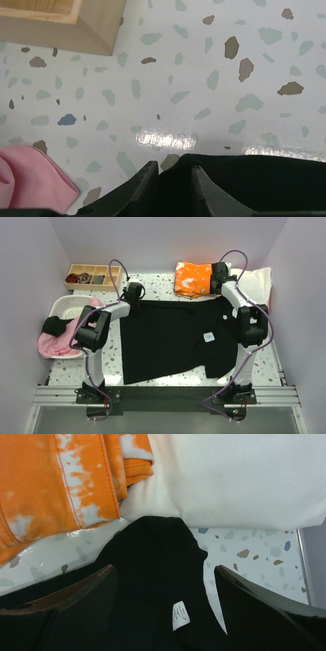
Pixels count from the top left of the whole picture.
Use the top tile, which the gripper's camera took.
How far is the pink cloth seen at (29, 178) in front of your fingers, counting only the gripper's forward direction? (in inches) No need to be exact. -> 1 inch
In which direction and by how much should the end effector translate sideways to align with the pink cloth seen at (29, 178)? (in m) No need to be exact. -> left: 0.14 metres
